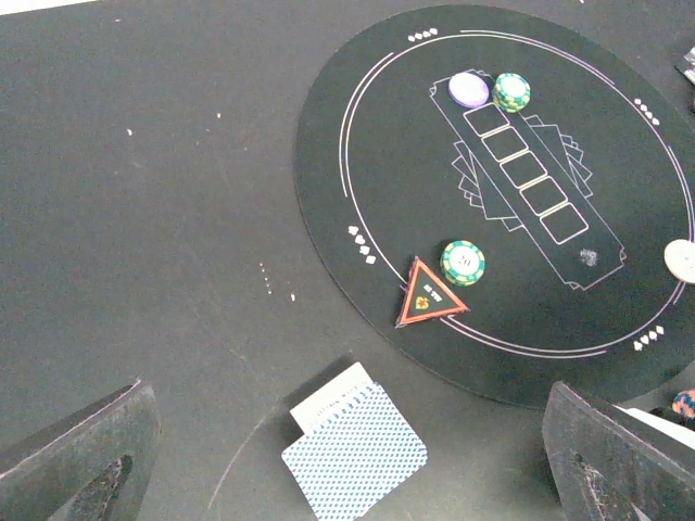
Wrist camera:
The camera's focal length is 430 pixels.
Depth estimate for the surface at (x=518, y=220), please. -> 43.0 cm.
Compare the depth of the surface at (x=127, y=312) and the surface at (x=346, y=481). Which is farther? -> The surface at (x=127, y=312).
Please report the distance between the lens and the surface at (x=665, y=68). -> 54.6 cm.
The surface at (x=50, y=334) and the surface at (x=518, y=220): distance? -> 43.1 cm.
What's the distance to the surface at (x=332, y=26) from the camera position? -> 49.1 cm.
